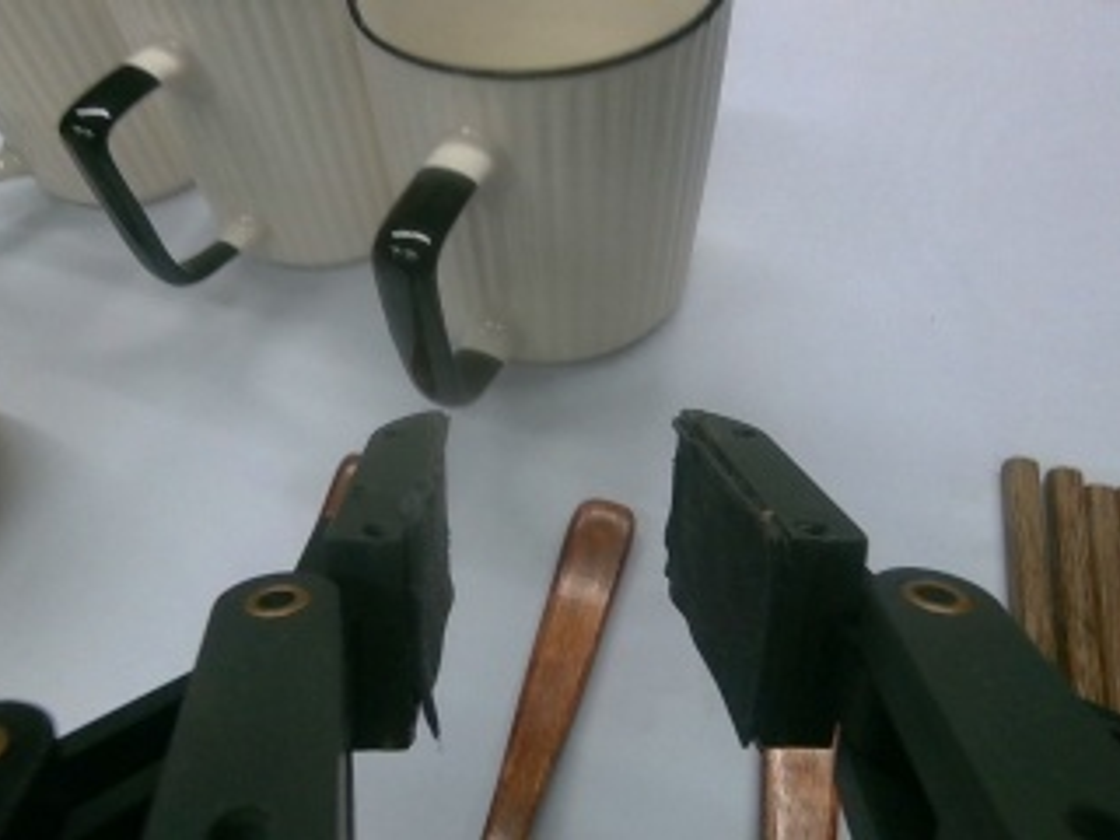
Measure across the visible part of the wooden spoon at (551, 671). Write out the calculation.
Real size ≈ 1.3 cm
Edges: (528, 664), (585, 682)
Size in pixels = √((585 − 528)² + (682 − 664)²) = 60 px
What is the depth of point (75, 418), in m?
0.231
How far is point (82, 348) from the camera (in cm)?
24.8
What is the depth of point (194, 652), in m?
0.185
